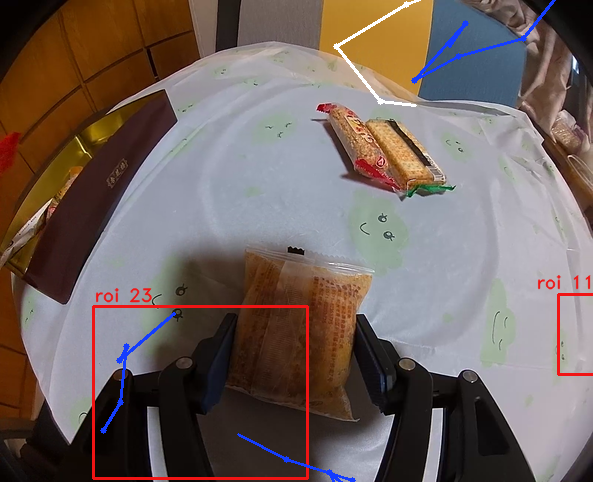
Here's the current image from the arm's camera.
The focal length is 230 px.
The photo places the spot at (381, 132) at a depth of 7 inches.
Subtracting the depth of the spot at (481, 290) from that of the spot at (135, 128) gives 2 inches.
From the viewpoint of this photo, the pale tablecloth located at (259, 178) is 7 inches away.
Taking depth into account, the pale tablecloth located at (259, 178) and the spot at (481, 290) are 8 inches apart.
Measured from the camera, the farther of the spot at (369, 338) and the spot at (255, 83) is the spot at (255, 83).
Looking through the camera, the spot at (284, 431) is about 4 inches away.
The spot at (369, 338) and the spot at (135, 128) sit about 11 inches from each other.
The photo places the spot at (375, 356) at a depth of 3 inches.
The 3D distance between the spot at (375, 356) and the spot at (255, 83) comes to 16 inches.
